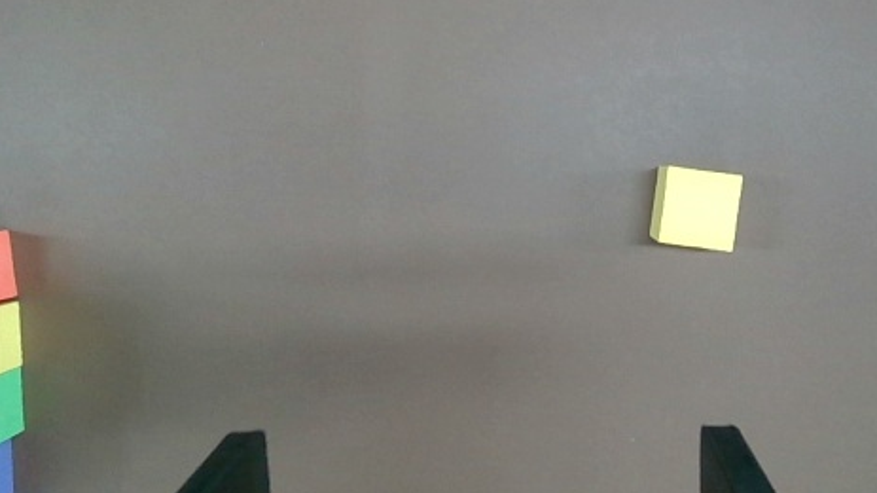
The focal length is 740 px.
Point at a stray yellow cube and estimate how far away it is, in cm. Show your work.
Position in the image: (694, 213)
Endpoints: (653, 202), (738, 214)
Size in pixels = √((738 - 653)² + (214 - 202)²) = 86 px
Real size ≈ 6.7 cm
Distance from the camera = focal length × real size / size in pixels = 740 × 6.7 / 86 = 57.7 cm
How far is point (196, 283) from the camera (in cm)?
66.4
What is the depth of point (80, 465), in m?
0.671
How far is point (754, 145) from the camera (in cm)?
64.2
